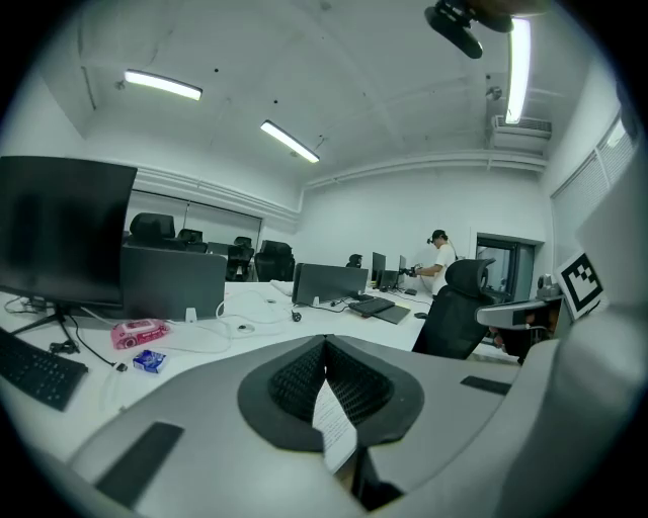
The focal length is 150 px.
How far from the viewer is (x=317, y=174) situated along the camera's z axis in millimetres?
3680

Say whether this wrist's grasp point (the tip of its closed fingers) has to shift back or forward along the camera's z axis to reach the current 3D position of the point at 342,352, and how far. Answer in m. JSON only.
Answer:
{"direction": "back", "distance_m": 0.027}

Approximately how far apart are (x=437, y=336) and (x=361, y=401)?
769mm

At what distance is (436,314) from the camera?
2.240ft

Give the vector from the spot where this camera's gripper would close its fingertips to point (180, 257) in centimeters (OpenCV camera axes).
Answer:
(-48.0, -6.6, 29.0)

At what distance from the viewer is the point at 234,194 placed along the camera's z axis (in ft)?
8.69

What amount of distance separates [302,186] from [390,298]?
142.04 inches

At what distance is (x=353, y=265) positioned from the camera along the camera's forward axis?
2.53m

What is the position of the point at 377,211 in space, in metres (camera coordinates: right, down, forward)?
(1.040, -0.946, 2.763)

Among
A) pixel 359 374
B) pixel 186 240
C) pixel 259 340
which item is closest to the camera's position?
pixel 359 374

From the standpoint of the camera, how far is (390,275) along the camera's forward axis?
1.83 meters

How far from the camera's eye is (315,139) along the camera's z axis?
2573mm

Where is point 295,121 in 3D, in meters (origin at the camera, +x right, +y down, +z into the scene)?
(-0.503, -2.538, 2.185)

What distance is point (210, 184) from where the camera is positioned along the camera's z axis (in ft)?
7.31

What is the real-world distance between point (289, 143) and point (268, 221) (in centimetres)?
206.1

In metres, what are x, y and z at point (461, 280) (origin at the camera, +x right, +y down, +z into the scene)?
(0.646, 0.092, 0.568)

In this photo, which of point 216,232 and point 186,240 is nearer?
point 186,240

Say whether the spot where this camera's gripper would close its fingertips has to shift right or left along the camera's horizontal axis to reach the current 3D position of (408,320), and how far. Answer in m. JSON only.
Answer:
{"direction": "right", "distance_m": 0.523}

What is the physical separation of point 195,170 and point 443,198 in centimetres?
433.2

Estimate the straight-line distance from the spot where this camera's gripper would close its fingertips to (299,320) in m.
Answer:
0.60

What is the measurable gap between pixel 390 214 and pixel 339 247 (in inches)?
47.46

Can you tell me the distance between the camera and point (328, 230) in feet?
11.36

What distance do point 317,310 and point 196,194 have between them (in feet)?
10.64

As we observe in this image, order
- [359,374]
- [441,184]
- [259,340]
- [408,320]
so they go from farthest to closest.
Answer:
[441,184]
[408,320]
[259,340]
[359,374]

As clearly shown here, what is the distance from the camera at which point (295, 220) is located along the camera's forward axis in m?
4.15

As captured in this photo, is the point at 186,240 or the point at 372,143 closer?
the point at 186,240
